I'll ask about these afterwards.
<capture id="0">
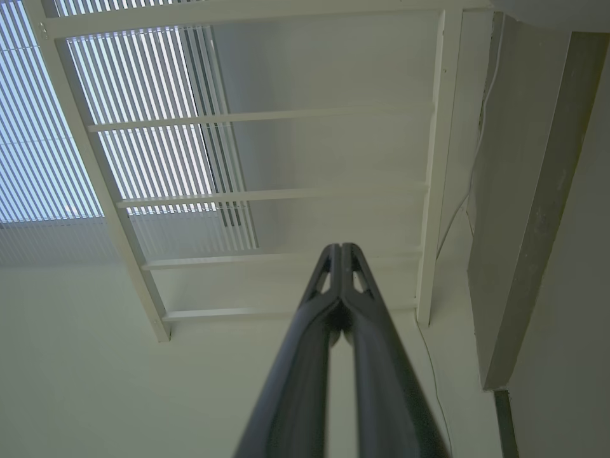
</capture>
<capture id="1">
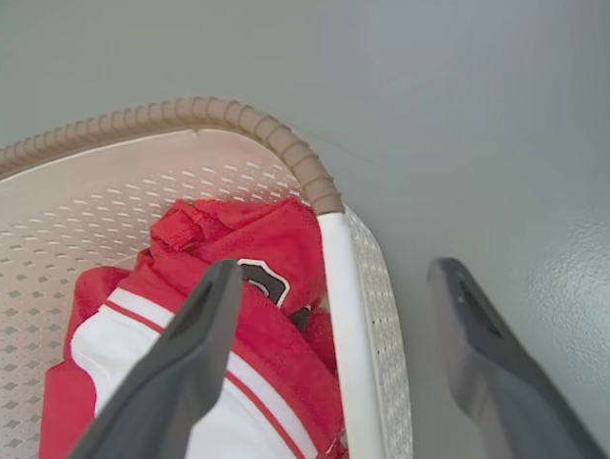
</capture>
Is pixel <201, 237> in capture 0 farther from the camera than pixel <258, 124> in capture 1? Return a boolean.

true

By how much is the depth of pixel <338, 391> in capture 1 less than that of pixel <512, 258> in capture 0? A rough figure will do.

45 centimetres

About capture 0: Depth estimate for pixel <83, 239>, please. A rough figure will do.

118 centimetres

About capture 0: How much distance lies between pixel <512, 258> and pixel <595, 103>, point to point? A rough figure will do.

36 centimetres

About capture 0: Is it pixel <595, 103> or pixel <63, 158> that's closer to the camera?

pixel <595, 103>

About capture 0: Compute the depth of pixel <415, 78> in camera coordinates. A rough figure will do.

87 centimetres

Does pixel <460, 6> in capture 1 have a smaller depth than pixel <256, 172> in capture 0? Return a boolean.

true

